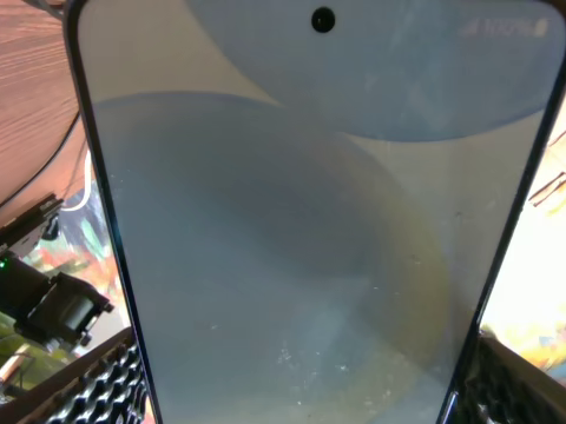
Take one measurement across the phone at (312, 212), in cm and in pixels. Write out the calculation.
True size ≈ 7.7 cm
Edge pixels: (107, 212), (519, 212)
Size in the image = 519 - 107 = 412 px
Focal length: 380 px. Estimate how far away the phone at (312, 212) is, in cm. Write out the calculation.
Distance = focal length * true size / size in the image = 380 * 7.7 / 412 = 7.1 cm
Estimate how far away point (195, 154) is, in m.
0.068
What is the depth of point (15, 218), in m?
0.514
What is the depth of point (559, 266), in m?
1.019
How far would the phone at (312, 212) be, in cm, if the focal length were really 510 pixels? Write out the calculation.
Distance = focal length * true size / size in the image = 510 * 7.7 / 412 = 9.5 cm
